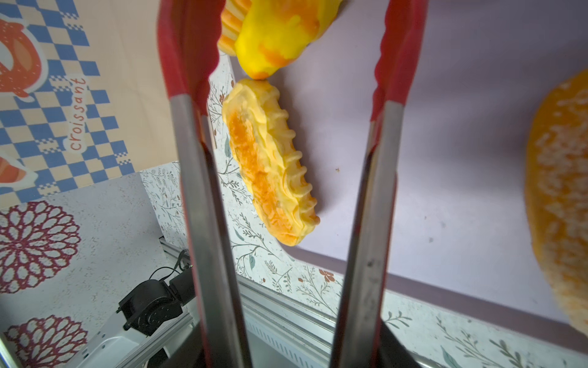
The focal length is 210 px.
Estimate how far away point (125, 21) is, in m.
0.207
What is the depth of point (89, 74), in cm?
19.3
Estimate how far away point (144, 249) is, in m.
0.691
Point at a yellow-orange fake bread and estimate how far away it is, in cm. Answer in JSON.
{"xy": [266, 156], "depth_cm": 16.9}
